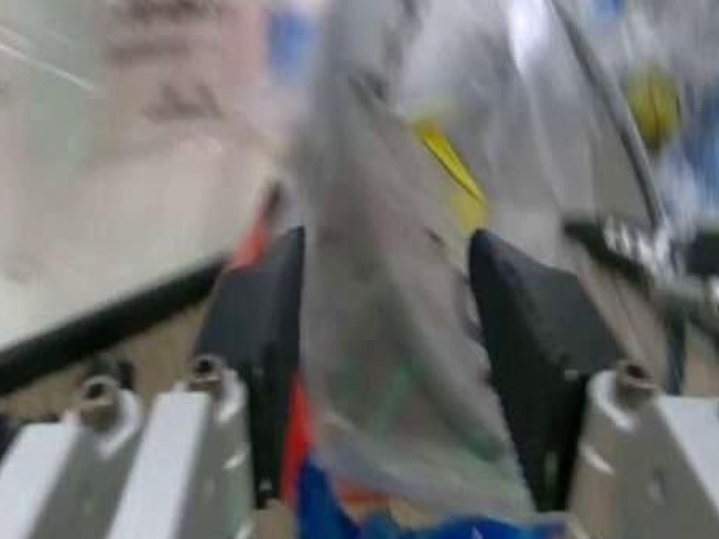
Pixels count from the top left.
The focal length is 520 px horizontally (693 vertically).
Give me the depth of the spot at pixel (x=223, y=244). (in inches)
23.8 in
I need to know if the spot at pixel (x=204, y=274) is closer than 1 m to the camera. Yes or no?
Yes
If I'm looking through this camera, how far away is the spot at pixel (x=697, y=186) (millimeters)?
818 mm
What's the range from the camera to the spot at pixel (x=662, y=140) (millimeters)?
870 mm
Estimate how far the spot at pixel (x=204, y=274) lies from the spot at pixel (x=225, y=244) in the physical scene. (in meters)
0.036 m
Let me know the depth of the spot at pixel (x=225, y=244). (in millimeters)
607 mm
